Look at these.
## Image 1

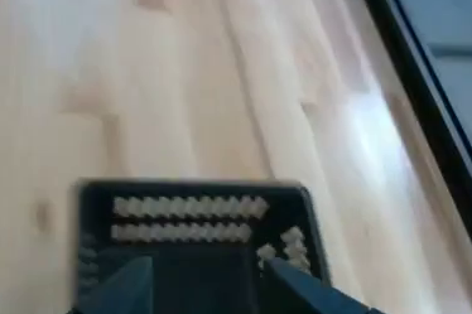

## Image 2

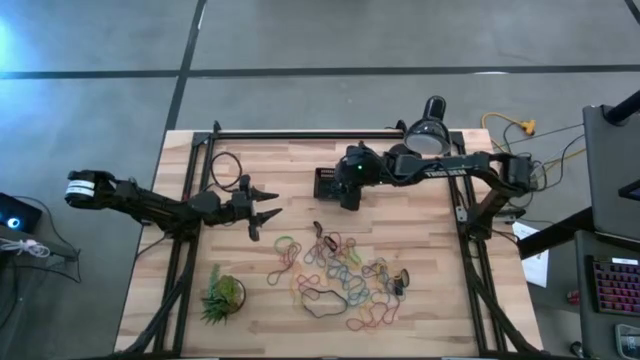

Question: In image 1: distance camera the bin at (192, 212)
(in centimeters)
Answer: 20.3

